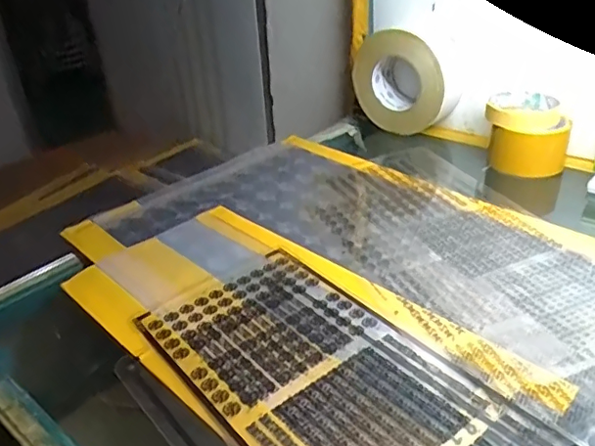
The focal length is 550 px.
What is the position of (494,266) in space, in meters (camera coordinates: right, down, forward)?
(0.178, 0.039, 0.498)

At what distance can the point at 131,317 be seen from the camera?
460 millimetres

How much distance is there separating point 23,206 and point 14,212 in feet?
0.068

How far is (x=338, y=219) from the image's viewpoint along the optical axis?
586 mm

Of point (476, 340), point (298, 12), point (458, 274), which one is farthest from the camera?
point (298, 12)

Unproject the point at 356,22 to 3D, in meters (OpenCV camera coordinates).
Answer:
(0.084, -0.285, 0.784)

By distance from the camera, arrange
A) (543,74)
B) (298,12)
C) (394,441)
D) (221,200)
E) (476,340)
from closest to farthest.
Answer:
(394,441) → (476,340) → (221,200) → (543,74) → (298,12)

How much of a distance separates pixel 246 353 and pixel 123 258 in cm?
19.1

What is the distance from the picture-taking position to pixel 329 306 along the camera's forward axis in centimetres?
46.0

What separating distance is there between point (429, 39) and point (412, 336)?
0.450 metres

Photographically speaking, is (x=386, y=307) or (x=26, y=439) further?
(x=386, y=307)

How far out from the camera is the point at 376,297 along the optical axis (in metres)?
0.463

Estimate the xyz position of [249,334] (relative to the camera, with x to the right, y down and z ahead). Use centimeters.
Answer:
(-3.8, 8.8, 43.5)

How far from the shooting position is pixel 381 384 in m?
0.381

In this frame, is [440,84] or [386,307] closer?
[386,307]

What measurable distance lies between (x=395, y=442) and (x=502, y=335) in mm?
133

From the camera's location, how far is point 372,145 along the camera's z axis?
84.9 cm

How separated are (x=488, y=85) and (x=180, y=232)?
454mm

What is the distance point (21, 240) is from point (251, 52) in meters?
0.605

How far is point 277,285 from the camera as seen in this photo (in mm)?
491

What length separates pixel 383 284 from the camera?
1.577 ft

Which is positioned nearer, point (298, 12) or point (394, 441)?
point (394, 441)

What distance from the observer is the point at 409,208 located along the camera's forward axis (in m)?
0.598
